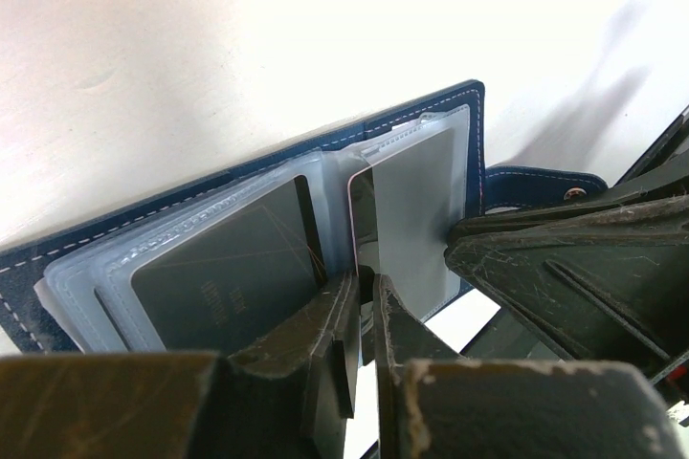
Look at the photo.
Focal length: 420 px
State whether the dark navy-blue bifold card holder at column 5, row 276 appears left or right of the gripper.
left
